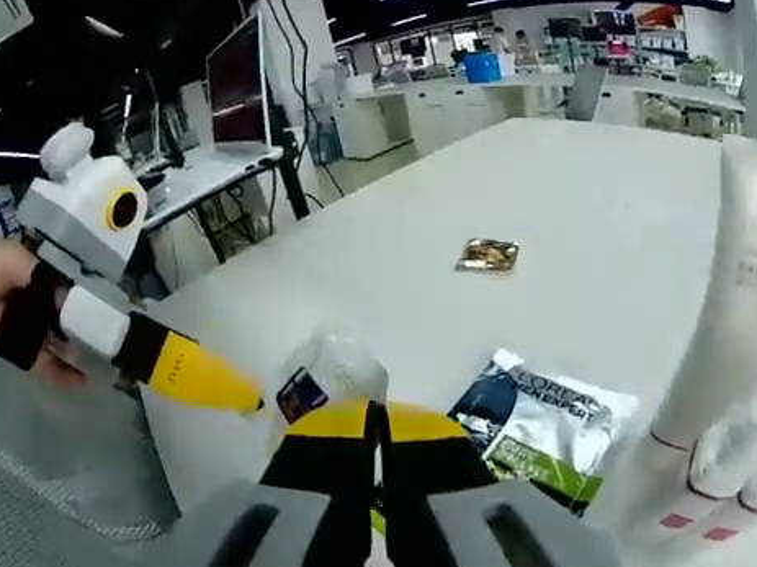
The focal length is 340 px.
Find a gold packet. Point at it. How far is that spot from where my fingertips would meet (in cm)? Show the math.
Where the fingertips would meet: at (407, 391), depth ≈ 12.8 cm
Gold packet: at (483, 255), depth ≈ 37.4 cm
Forward = object depth - fingertip depth = 37.4 - 12.8 = 24.6 cm
Right of the fingertips ≈ 10.6 cm
Down from the fingertips ≈ -5.0 cm
Straight-line distance = √(forward² + right² + down²) = √(24.6² + 10.6² + (-5.0)²) = 27.2 cm
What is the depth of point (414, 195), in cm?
58.2
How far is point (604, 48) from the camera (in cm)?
334.8
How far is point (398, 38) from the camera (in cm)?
488.6
